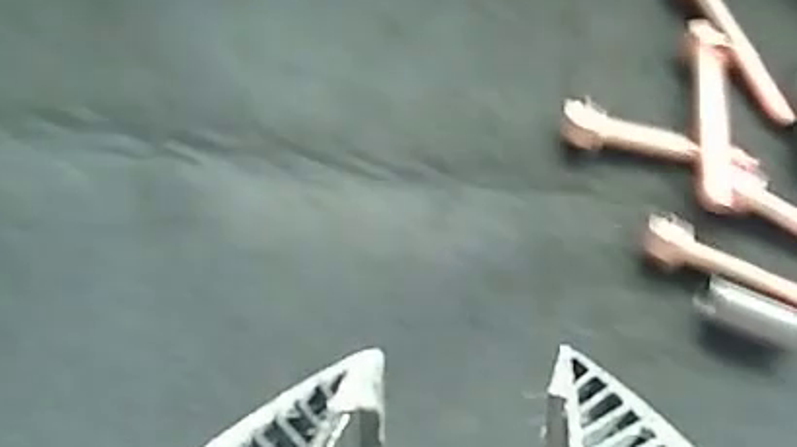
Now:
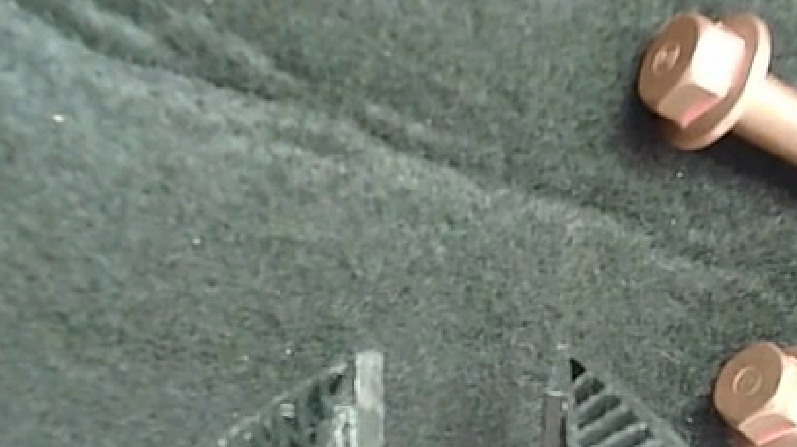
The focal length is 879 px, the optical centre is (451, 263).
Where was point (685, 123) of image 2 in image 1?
[586, 146]
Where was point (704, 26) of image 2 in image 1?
[574, 107]
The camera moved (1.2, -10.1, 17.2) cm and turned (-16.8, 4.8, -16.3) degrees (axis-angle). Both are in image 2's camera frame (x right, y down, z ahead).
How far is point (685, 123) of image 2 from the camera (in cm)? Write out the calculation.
Match in image 1: (586, 146)
Lens distortion: small
Without the rotation = (586, 146) rotated by (16.8, -4.8, 16.3) degrees = (587, -92)
Shift in y = -92 - 123 = -215 px
Pixels from centre = -92 - 263 = -355 px
Depth = (focal length · move down - pixels from centre · move ahead) / shift = (879 · (-10.1) - (-355) · 17.2) / (-215) = (-8877.9 - (-6106)) / (-215) = -2771.9 / (-215) = 12.9 cm
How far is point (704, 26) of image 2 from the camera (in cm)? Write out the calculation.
Match in image 1: (574, 107)
Lens distortion: small
Without the rotation = (574, 107) rotated by (16.8, -4.8, 16.3) degrees = (589, -139)
Shift in y = -139 - 26 = -165 px
Pixels from centre = -139 - 263 = -402 px
Depth = (focal length · move down - pixels from centre · move ahead) / shift = (879 · (-10.1) - (-402) · 17.2) / (-165) = (-8877.9 - (-6914.4)) / (-165) = -1963.5 / (-165) = 11.9 cm
